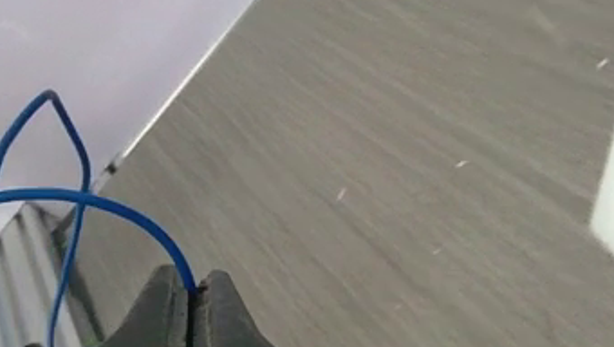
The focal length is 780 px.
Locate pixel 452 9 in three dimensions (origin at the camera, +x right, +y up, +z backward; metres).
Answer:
(0.077, 0.089, -0.440)

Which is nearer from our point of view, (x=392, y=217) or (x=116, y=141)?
(x=392, y=217)

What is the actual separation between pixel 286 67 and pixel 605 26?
0.684 feet

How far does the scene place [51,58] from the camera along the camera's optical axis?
0.628 m

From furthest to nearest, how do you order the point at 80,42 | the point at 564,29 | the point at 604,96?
1. the point at 80,42
2. the point at 564,29
3. the point at 604,96

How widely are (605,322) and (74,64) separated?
481 millimetres

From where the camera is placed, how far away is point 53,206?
67.0cm

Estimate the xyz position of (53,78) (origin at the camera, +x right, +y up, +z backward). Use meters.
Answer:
(-0.213, 0.080, -0.636)

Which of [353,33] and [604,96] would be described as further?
[353,33]

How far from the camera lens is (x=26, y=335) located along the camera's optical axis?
0.547m

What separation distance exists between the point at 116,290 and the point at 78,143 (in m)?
0.199

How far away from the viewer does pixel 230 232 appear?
46.1 cm

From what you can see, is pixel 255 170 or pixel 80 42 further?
pixel 80 42

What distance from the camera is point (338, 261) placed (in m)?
0.393

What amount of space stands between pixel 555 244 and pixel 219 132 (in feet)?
0.867

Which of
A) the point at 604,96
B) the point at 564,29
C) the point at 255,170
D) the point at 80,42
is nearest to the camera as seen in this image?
the point at 604,96

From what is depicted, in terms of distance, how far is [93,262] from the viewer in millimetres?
546

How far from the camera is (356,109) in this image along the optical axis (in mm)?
448

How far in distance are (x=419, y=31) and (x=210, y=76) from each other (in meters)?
0.185

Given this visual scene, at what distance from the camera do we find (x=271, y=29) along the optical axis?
555mm

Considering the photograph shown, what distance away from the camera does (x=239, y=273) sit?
1.432 feet

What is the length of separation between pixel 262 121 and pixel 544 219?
0.706 ft

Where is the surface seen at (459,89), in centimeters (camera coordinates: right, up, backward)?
(7.4, 4.2, -40.4)
